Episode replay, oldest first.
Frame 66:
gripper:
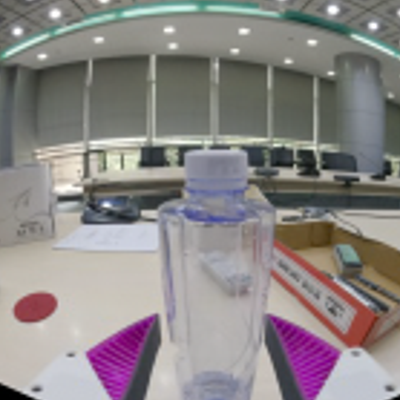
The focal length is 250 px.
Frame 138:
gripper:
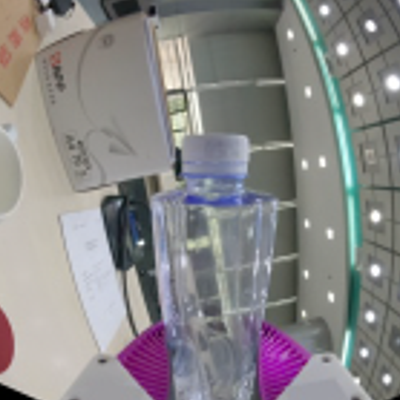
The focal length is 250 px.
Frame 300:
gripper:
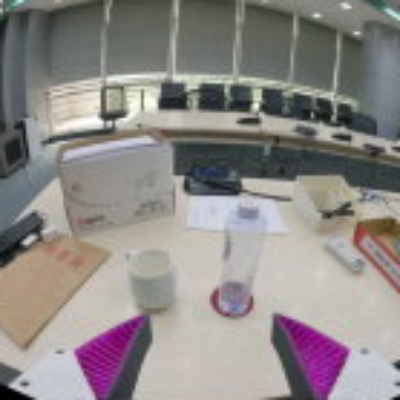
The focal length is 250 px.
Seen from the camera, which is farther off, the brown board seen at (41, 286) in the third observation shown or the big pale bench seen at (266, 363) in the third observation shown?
The brown board
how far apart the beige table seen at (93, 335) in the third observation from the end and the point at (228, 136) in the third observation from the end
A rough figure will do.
5.6 m
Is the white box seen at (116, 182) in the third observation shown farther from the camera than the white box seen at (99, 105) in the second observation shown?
Yes
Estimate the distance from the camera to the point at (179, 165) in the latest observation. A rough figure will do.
2.9 m
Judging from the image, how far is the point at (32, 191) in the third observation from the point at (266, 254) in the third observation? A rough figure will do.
3.0 m
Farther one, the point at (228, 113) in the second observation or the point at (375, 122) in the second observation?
The point at (228, 113) in the second observation
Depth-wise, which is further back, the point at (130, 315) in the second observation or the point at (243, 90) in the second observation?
The point at (243, 90) in the second observation
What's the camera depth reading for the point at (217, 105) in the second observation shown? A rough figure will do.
5.0 m
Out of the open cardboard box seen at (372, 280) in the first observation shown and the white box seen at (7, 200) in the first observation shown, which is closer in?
The open cardboard box
